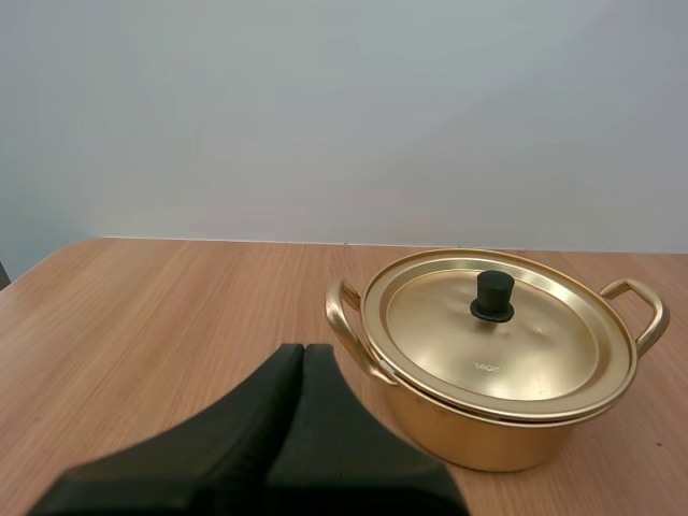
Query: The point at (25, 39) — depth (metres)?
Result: 0.409 m
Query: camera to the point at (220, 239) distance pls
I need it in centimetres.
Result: 51.6 cm
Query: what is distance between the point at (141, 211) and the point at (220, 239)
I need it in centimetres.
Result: 9.9 cm
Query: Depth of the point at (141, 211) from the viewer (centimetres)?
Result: 50.1 cm
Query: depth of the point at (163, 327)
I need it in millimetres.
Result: 368 mm
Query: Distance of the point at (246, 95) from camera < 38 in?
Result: yes
